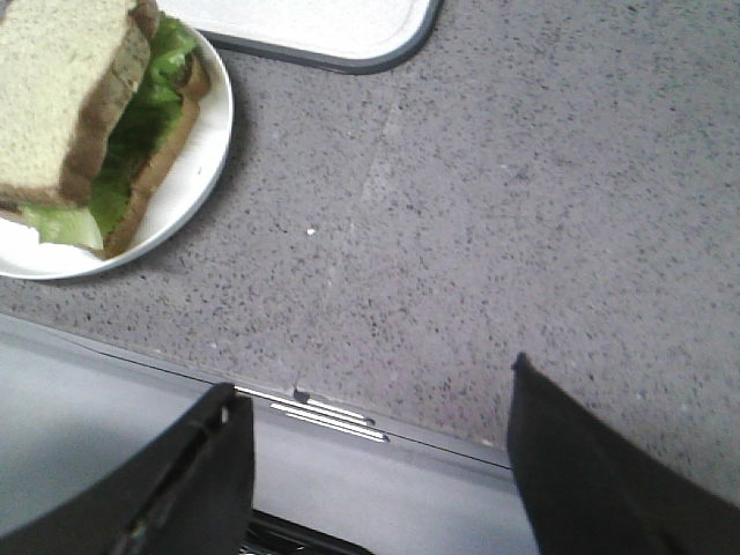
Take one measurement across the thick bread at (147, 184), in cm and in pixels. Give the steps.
Real size ≈ 12.3 cm
Edges: (115, 255), (203, 67)
Size in the image = √((203 - 115)² + (255 - 67)²) = 208 px
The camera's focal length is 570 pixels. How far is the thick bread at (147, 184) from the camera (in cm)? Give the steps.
Depth = focal length × real size / size in the image = 570 × 12.3 / 208 = 33.7 cm
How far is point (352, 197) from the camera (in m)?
0.320
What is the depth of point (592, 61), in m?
0.336
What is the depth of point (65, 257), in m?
0.314
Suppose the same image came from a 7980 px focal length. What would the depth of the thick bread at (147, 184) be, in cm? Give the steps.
Depth = focal length × real size / size in the image = 7980 × 12.3 / 208 = 471.9 cm
